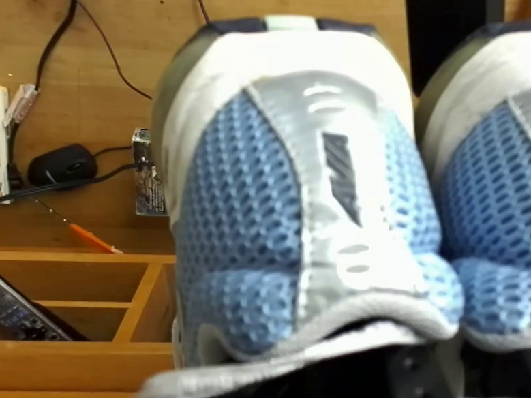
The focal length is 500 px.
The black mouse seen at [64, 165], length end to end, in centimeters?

Probably 9.7 centimeters.

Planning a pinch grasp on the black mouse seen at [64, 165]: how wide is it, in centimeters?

I'd put it at 4.7 centimeters.

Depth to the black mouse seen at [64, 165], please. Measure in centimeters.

It's about 70.7 centimeters away.

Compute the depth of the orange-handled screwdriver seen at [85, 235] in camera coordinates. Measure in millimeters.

I'd estimate 792 millimeters.

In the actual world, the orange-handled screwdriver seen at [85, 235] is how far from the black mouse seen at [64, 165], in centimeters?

Straight line: 13.1 centimeters.

